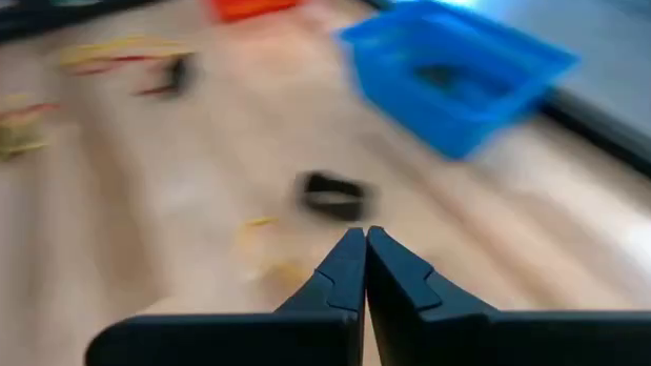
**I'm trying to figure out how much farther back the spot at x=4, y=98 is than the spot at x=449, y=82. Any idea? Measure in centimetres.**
5.2

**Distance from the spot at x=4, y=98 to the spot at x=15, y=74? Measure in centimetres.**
4.9

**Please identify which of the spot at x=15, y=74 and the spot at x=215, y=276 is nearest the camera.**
spot at x=215, y=276

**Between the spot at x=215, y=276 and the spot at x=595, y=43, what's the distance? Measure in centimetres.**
43.2

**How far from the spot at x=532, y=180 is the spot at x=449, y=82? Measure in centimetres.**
12.0

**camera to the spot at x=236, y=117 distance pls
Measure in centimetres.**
32.1

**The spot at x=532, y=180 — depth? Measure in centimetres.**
25.0

